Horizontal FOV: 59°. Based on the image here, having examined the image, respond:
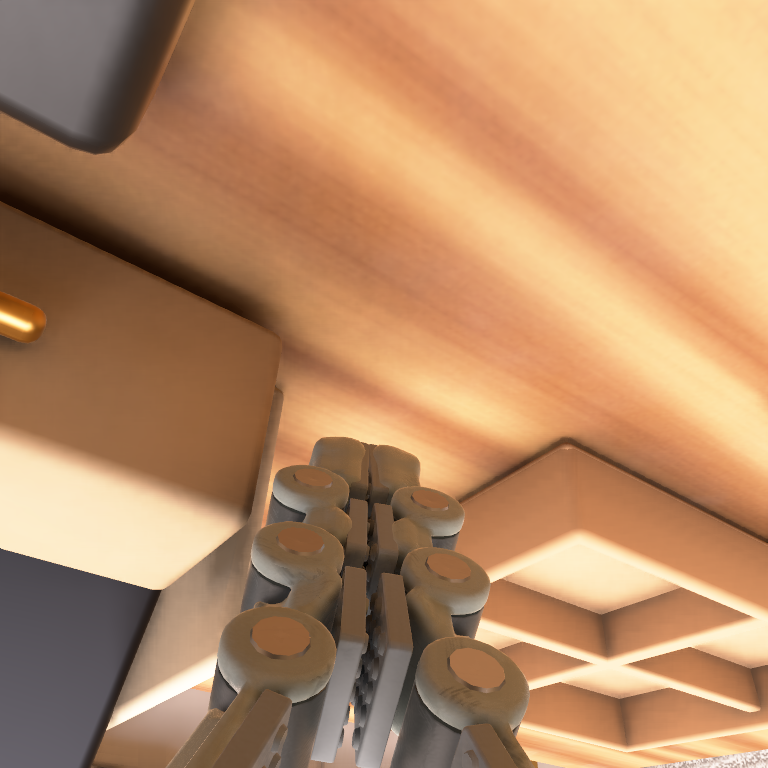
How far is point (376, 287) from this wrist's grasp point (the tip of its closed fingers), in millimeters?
57

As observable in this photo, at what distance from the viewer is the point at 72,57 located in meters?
0.10

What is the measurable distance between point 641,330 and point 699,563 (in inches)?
3.66

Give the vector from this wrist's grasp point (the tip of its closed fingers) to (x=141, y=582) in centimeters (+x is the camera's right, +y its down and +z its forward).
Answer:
(-5.3, 1.8, 1.5)

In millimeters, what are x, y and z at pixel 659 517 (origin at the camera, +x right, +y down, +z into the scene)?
(90, 44, 220)

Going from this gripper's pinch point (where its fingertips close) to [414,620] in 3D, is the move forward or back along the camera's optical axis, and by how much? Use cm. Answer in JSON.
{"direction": "back", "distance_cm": 4.6}

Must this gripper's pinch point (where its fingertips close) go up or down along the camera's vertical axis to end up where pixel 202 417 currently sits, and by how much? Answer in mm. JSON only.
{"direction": "up", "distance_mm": 22}

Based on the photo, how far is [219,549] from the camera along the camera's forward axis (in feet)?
0.58

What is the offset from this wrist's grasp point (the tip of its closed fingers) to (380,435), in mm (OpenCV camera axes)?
(4, -12, 71)

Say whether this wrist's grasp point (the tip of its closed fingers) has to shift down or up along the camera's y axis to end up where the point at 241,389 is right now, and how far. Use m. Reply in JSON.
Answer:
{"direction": "up", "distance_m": 0.028}

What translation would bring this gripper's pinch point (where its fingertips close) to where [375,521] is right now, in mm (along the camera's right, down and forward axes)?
(4, -4, -22)

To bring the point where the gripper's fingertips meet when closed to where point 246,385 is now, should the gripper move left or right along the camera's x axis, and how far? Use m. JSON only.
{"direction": "left", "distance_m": 0.026}

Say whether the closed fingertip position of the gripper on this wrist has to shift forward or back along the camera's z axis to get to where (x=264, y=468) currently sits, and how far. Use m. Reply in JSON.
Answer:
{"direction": "forward", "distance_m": 0.035}

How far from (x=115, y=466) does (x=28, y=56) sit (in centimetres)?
6.9

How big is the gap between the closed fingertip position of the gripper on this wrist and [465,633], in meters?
0.04

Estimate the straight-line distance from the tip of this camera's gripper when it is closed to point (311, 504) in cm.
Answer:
2.4

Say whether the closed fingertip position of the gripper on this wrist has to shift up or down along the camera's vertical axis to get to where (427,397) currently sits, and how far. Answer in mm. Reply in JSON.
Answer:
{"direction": "up", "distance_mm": 25}

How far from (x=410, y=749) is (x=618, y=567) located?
20.8cm

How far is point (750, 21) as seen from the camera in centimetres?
11.5

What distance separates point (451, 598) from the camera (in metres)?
0.10
